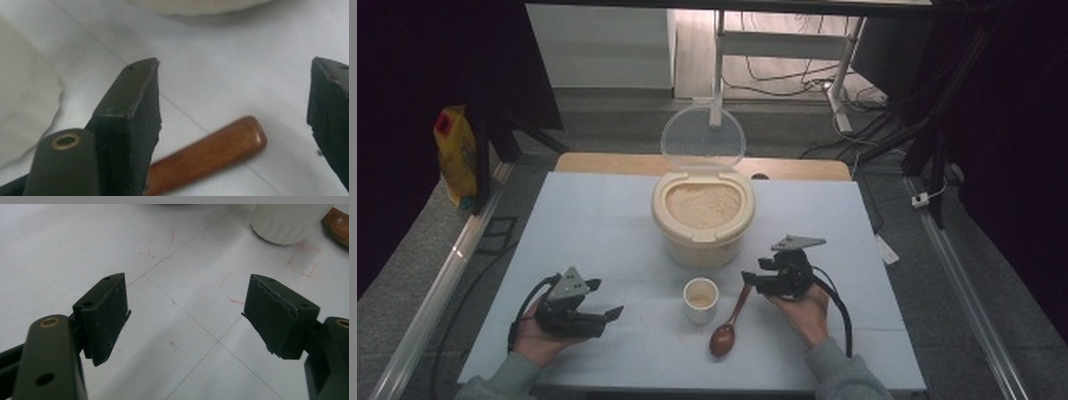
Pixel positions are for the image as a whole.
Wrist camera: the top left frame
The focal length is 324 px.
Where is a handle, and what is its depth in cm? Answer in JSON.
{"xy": [211, 155], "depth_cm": 13.0}
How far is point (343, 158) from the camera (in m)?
0.08
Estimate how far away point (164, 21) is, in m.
0.18
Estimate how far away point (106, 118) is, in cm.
7.1
